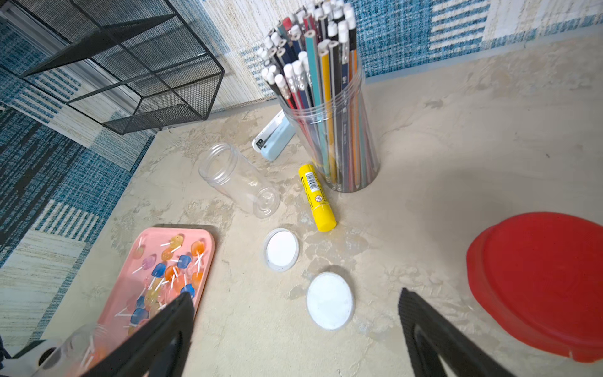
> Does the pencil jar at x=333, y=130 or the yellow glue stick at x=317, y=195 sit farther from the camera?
The farther one is the yellow glue stick.
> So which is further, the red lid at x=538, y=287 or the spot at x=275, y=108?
The spot at x=275, y=108 is more distant.
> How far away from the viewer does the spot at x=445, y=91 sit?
I'd say 306 millimeters.
